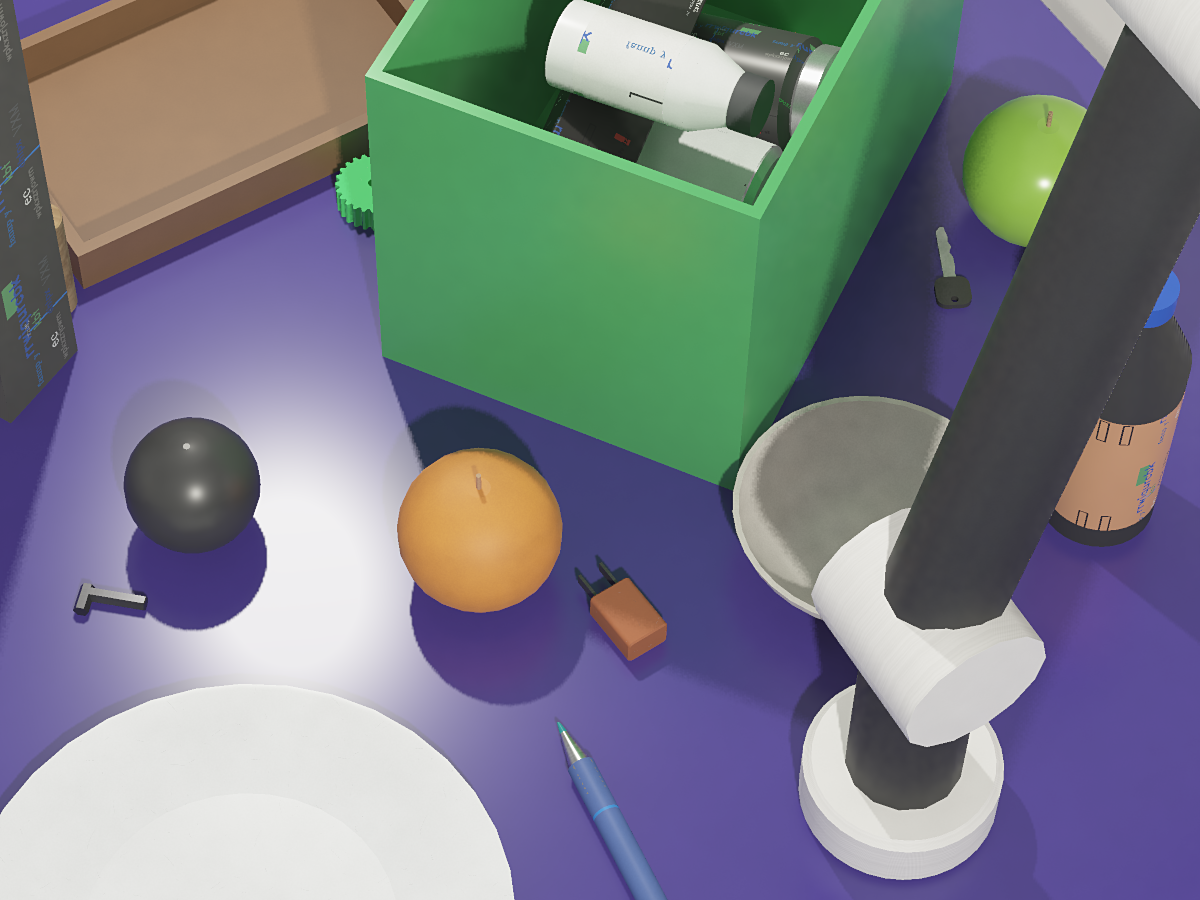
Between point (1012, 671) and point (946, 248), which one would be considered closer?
point (1012, 671)

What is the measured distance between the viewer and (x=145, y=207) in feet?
5.95

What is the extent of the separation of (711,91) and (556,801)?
35.4 centimetres

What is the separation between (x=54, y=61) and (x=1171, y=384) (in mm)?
652

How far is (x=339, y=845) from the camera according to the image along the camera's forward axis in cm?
159.7

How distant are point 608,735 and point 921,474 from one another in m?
0.21

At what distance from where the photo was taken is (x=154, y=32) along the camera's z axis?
188.5 cm

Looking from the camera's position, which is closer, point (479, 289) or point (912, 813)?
point (912, 813)

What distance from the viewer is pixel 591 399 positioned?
1.71 m

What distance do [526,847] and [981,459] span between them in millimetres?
344

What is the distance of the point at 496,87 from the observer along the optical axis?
1.76m

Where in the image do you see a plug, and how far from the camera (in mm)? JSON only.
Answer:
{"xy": [625, 615], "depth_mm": 1658}

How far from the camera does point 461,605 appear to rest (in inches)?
64.70

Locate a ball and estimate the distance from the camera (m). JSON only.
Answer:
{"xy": [192, 485], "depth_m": 1.643}

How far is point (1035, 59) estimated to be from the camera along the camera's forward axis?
188.8 centimetres

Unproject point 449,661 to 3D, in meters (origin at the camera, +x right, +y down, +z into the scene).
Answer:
(-0.073, 0.103, 1.660)

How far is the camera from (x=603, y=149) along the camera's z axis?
67.23 inches

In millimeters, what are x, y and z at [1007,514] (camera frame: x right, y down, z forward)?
(167, 26, 1396)

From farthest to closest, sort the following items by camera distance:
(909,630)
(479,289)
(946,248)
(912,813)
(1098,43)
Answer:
(1098,43), (946,248), (479,289), (912,813), (909,630)
